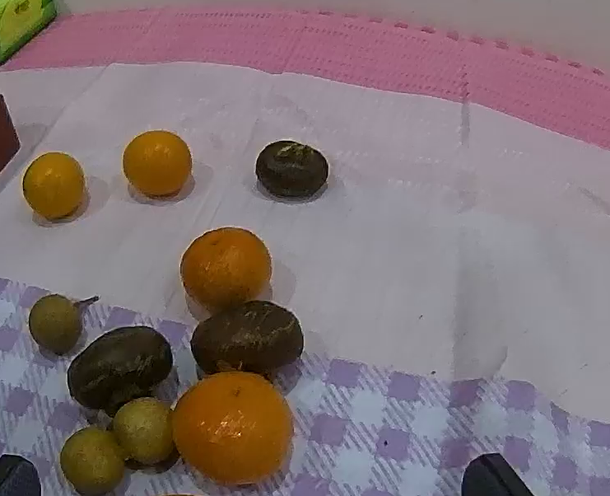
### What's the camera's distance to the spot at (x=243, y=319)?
The picture puts the spot at (x=243, y=319) at a depth of 7.3 inches.

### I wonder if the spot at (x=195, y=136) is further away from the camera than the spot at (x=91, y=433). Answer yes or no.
yes

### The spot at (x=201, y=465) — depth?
The estimated depth of the spot at (x=201, y=465) from the camera is 5.9 inches.

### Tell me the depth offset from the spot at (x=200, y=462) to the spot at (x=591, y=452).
The extra depth of the spot at (x=591, y=452) over the spot at (x=200, y=462) is 1.1 inches.

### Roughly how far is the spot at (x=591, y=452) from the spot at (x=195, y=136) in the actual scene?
The 3D distance between the spot at (x=591, y=452) and the spot at (x=195, y=136) comes to 11.2 inches.

